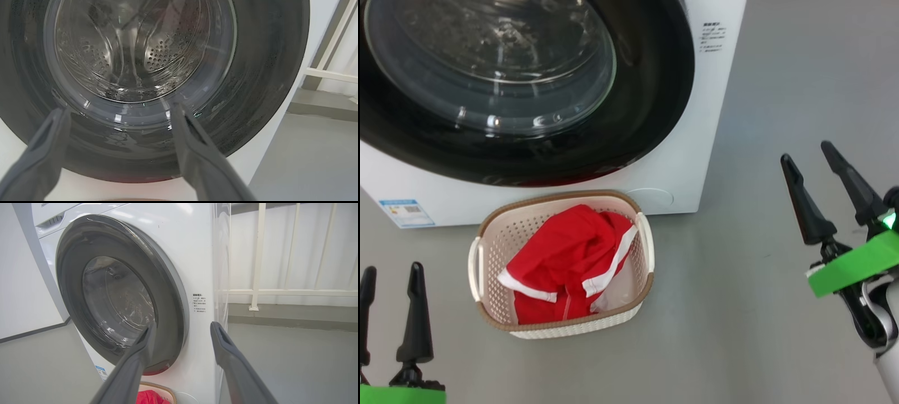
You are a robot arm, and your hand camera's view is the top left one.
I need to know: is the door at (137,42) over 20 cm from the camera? yes
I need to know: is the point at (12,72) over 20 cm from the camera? yes
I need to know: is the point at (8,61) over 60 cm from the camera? no
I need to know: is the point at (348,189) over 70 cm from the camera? yes
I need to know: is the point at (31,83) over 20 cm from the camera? yes
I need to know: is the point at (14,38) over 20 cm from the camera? yes
